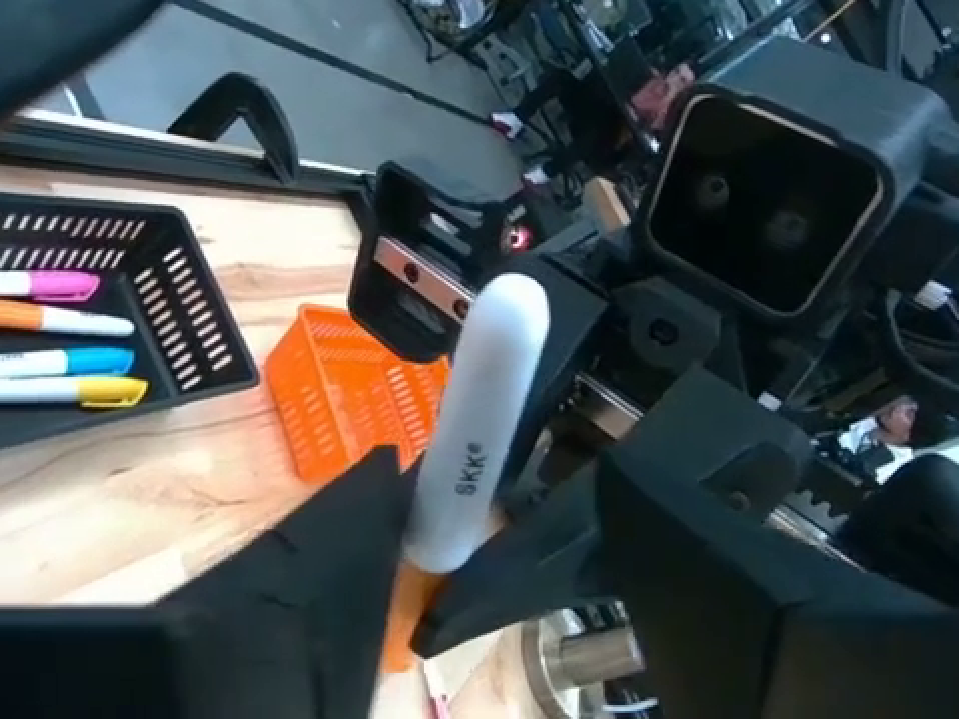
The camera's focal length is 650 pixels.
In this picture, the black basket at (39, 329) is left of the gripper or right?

Left

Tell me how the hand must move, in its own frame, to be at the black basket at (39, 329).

21.0 cm to the left, 3.5 cm down, 20.6 cm forward

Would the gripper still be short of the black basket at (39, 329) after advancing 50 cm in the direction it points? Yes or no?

No

